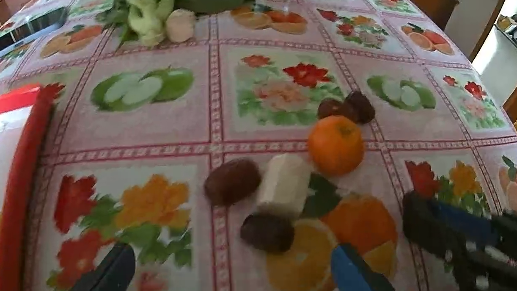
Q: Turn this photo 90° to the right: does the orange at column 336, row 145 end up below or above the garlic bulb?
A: below
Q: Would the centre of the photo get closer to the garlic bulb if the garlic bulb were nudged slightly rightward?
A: yes
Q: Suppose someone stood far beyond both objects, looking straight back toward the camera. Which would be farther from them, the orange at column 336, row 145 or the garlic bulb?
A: the orange
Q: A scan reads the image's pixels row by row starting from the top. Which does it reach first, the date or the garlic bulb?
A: the garlic bulb
